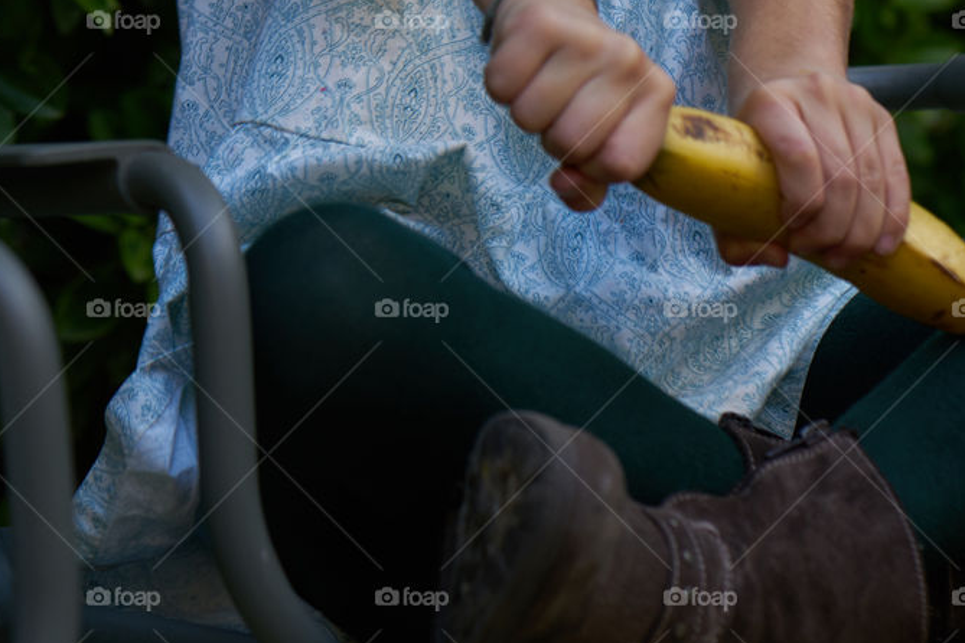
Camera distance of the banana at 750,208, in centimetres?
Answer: 117.5 centimetres
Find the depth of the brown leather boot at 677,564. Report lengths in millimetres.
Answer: 1107 millimetres
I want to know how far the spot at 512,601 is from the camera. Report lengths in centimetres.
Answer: 104.7 centimetres
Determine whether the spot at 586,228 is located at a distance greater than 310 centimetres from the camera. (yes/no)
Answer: no
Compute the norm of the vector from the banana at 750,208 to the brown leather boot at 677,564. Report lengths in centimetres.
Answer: 17.9 centimetres
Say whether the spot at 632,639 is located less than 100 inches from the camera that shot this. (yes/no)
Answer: yes
